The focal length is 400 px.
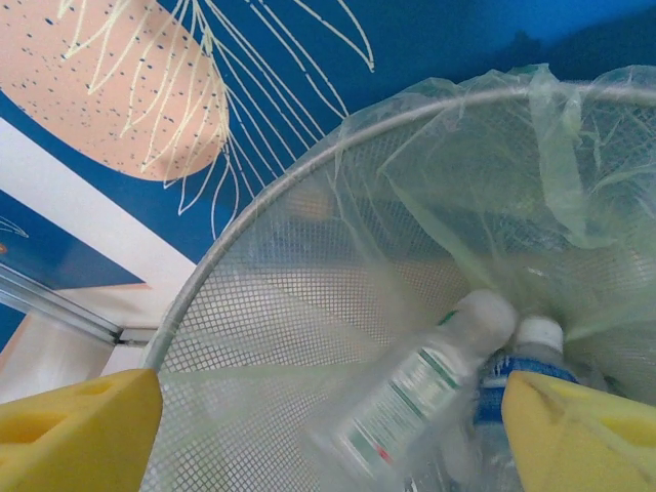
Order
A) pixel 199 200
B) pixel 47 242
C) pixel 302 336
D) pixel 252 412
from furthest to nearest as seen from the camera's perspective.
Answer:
1. pixel 47 242
2. pixel 199 200
3. pixel 302 336
4. pixel 252 412

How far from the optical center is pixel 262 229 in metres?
0.221

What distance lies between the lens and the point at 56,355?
2.238 ft

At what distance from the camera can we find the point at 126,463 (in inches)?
3.18

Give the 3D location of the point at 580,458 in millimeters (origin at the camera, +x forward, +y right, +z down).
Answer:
(67, 43, 36)

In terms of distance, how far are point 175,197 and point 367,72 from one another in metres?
0.207

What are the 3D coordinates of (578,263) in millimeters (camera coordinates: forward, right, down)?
(234, 148, 10)

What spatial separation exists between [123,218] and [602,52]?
0.390m

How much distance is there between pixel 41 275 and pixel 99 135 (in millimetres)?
422

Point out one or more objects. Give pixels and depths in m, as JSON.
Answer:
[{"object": "bin", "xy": [308, 174], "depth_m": 0.217}]

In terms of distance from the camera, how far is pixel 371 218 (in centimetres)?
24.1

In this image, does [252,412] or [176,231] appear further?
[176,231]

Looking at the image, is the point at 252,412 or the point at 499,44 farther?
the point at 252,412

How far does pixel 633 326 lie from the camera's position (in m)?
0.227

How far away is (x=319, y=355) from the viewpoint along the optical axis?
0.260 meters

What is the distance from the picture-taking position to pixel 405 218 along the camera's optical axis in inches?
9.61

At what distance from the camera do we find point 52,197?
38.8cm

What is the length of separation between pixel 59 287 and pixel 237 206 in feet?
1.550
